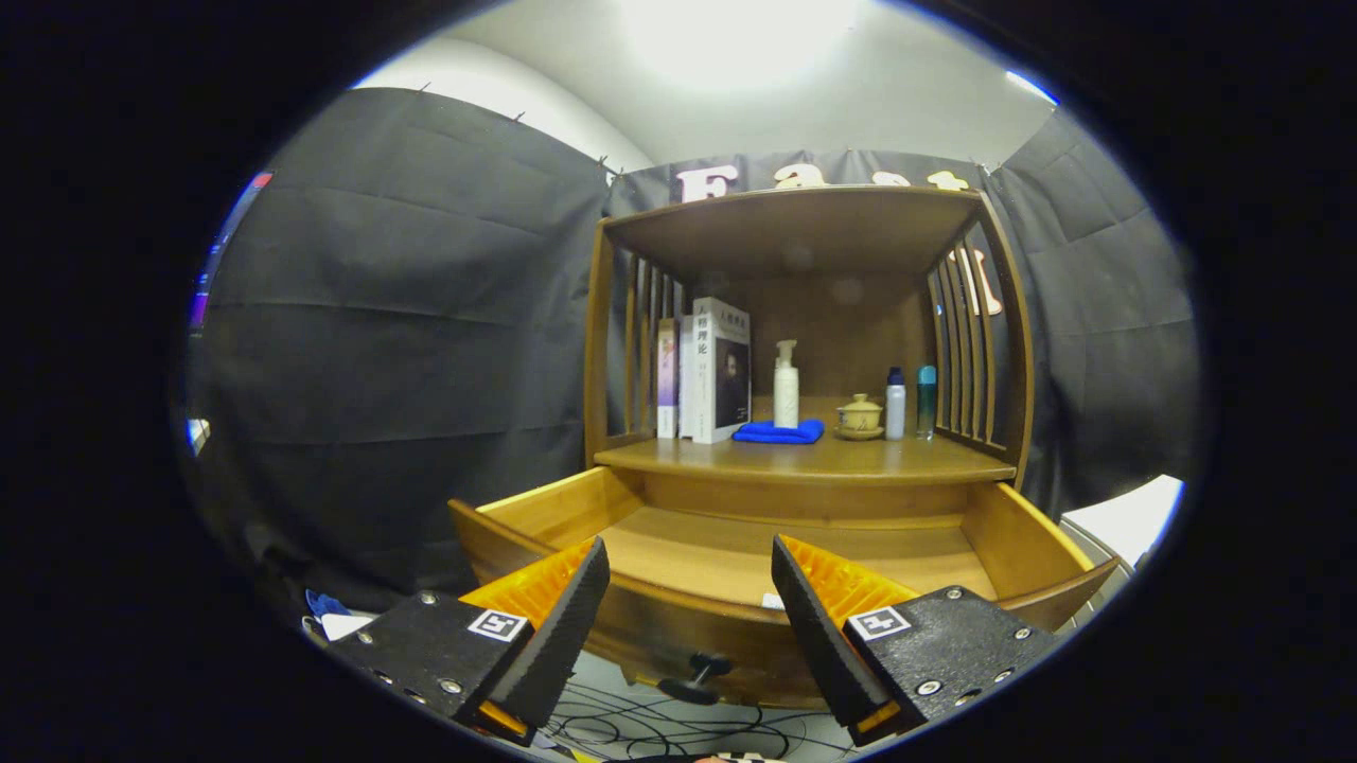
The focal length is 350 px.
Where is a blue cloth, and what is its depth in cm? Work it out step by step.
Pixel: (756, 432)
Endpoints: (737, 431), (824, 431)
Size in pixels = 824 - 737 = 87 px
Real size: about 14.7 cm
Distance from the camera = focal length * real size / size in pixels = 350 * 14.7 / 87 = 59.1 cm
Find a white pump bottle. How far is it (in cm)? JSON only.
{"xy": [785, 374], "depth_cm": 59.1}
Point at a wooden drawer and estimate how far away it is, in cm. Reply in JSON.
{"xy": [939, 536], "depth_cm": 32.4}
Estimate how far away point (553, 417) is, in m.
1.014
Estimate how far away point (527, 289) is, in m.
0.973
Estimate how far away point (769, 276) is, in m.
0.680
